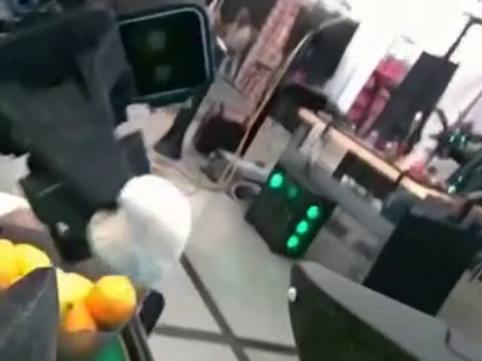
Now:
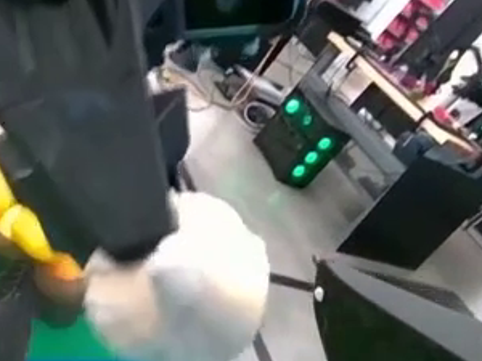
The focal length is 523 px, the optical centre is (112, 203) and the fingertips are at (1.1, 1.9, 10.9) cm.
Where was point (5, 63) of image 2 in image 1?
[34, 119]
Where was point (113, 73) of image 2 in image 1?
[93, 116]
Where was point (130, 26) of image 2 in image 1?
[101, 91]
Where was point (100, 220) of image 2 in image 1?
[95, 186]
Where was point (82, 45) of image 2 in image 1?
[74, 105]
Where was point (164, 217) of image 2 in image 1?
[129, 177]
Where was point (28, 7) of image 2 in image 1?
[43, 89]
